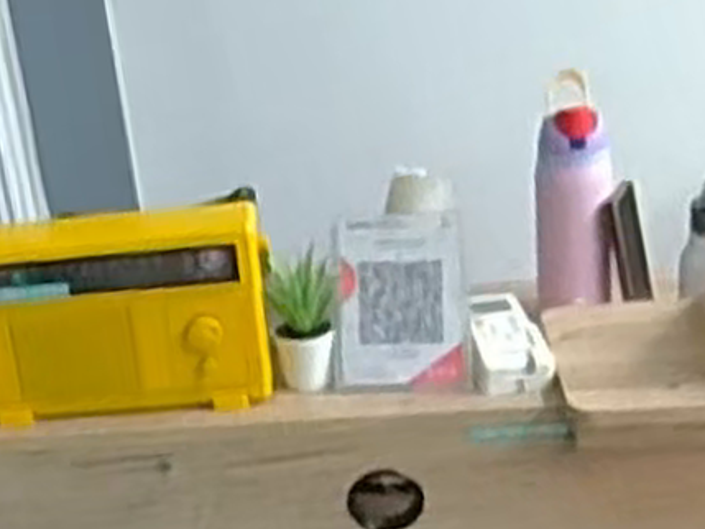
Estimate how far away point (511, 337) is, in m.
1.167
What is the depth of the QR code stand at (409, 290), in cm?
114.9
